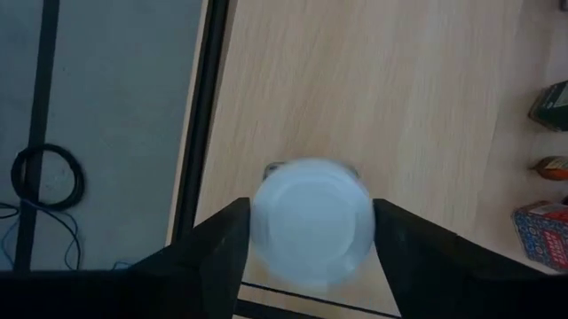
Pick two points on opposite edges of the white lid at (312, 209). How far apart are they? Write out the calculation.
True size ≈ 4.4 cm
Edges: (312, 159), (312, 285)
Apparent size = 285 − 159 = 126 px
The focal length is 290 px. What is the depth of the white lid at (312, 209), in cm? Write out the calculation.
Depth = focal length × true size ÷ apparent size = 290 × 4.4 ÷ 126 = 10.1 cm
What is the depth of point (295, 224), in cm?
9.9
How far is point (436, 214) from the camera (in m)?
0.20
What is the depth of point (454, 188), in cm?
19.9
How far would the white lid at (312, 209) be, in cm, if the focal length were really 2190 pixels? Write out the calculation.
Depth = focal length × true size ÷ apparent size = 2190 × 4.4 ÷ 126 = 76.5 cm
